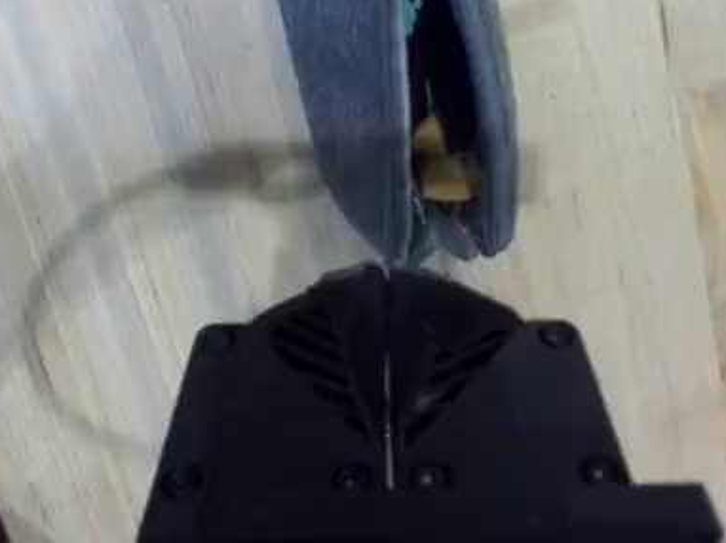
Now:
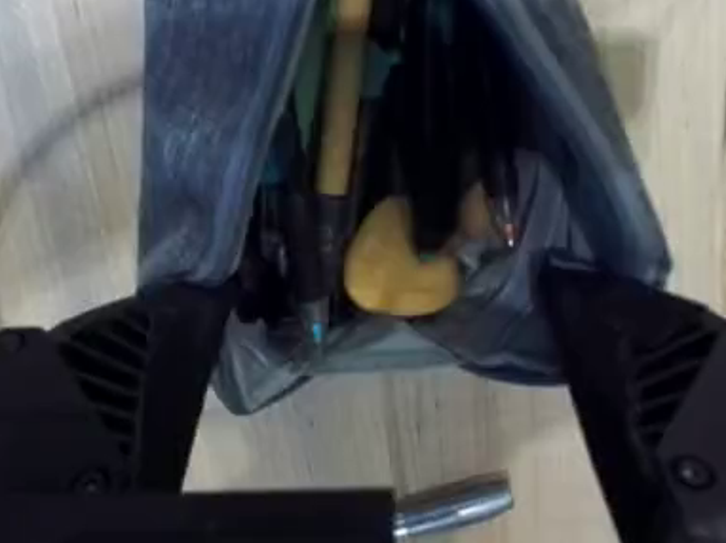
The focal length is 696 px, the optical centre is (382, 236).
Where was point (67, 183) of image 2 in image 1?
[189, 142]
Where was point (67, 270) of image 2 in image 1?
[193, 211]
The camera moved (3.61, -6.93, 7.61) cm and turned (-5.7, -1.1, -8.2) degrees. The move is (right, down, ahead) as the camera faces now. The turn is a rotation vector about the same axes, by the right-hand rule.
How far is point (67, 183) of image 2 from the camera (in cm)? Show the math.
Match in image 1: (189, 142)
Lens distortion: small
With the camera's turn undone = (189, 142) rotated by (5.7, 1.1, 8.2) degrees = (220, 45)
Disparity in x = 220 - 67 = 153 px
Pixels from centre = 220 - 382 = -162 px
Depth = (focal length · move right - pixels from centre · move ahead) / disparity = (696 · 3.61 - (-162) · 7.61) / 153 = (2512.56 - (-1232.82)) / 153 = 3745.38 / 153 = 24.5 cm
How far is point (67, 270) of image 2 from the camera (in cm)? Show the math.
Match in image 1: (193, 211)
Lens distortion: small
With the camera's turn undone = (193, 211) rotated by (5.7, 1.1, 8.2) degrees = (216, 116)
Disparity in y = 116 - 270 = -154 px
Pixels from centre = 116 - 236 = -120 px
Depth = (focal length · move down - pixels from centre · move ahead) / disparity = (696 · (-6.93) - (-120) · 7.61) / (-154) = (-4823.28 - (-913.2)) / (-154) = -3910.08 / (-154) = 25.4 cm
